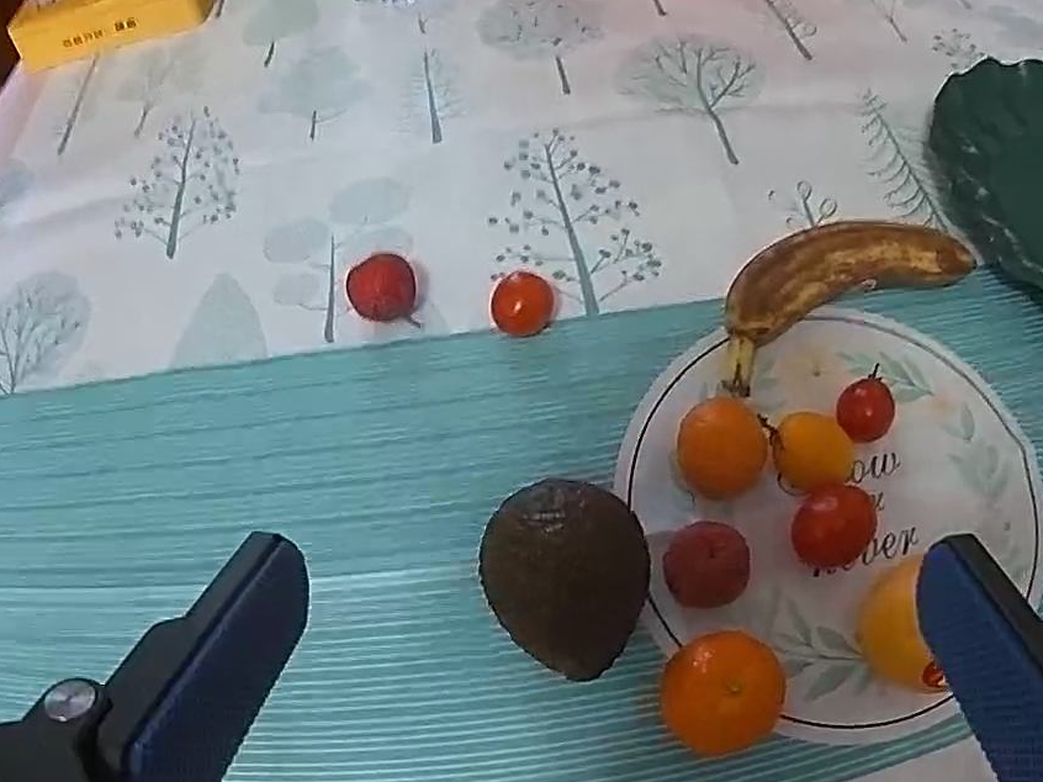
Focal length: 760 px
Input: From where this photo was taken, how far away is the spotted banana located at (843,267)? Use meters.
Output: 0.347 m.
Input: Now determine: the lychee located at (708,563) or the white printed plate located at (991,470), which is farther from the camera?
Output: The white printed plate.
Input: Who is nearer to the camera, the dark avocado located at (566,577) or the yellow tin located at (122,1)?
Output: The dark avocado.
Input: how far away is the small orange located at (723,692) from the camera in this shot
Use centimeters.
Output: 23.7 cm.
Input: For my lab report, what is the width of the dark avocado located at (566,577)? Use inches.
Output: 2.5 in.
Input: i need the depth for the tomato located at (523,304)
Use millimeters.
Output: 341 mm.
